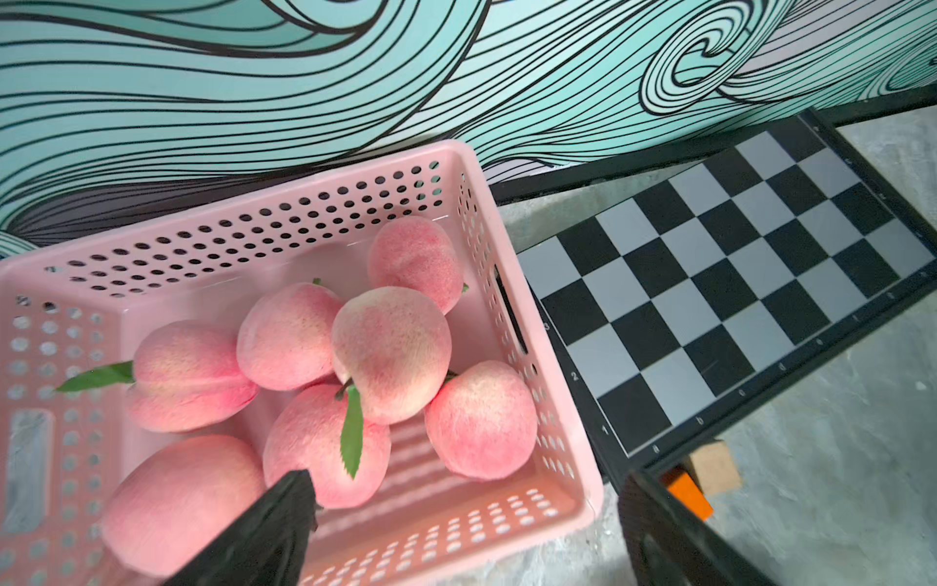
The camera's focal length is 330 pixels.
The peach at pixel (479, 416) sits 10.2cm from the gripper's fingertips.
Centering the tool tip on the wooden block at pixel (710, 467) calls for a sideways translation of 18.1cm right.
Taken left-right from the claw, the basket at pixel (89, 291) is located 29.5cm left.
